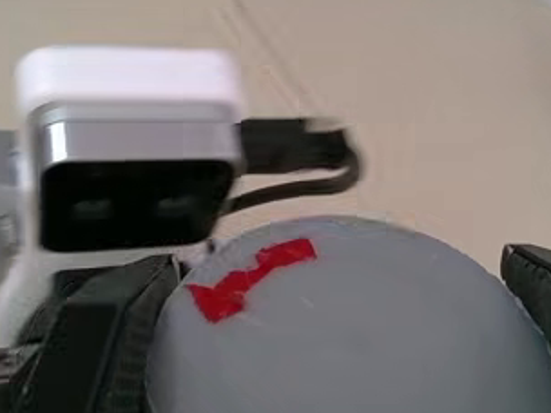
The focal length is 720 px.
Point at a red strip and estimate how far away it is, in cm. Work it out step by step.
Location: (220, 301)
Opposite edges: (199, 306), (314, 250)
Span in the image = sqrt((314 - 199)^2 + (306 - 250)^2) = 128 px
Actual span: about 1.7 cm
Depth = focal length * actual span / span in the image = 720 * 1.7 / 128 = 9.6 cm
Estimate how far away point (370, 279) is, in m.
0.09
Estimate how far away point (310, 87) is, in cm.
59.2
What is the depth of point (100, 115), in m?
0.14
